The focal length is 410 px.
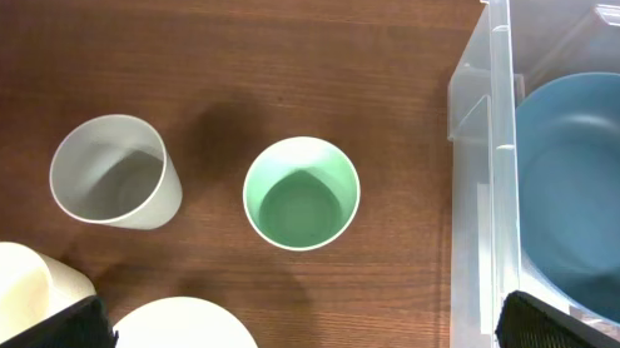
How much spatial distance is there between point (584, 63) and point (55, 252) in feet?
1.59

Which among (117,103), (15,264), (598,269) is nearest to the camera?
(15,264)

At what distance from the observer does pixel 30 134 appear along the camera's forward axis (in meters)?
0.37

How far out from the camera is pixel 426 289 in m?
0.33

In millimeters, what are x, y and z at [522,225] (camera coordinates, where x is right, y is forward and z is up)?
(183, 347, -45)

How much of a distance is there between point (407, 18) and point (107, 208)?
33.8cm

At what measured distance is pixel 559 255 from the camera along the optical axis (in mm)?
338

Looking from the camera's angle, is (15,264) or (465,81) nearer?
(15,264)

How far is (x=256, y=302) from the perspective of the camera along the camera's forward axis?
1.075 feet

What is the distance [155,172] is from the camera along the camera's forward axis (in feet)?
1.15

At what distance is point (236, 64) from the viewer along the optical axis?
398 millimetres

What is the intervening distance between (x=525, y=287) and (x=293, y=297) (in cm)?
19.1

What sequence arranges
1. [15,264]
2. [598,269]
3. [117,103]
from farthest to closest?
[117,103], [598,269], [15,264]

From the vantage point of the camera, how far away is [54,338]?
7.4 cm

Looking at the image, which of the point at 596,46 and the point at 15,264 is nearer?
the point at 15,264

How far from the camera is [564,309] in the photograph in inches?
12.85

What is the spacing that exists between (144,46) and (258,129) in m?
0.15

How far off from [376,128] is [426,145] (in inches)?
1.91

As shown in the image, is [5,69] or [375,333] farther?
[5,69]

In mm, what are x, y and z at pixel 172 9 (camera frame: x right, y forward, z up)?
(-142, 418, 170)

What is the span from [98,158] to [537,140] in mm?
374

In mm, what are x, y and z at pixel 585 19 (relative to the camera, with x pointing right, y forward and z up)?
(212, 309, 119)

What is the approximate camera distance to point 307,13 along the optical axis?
420 millimetres
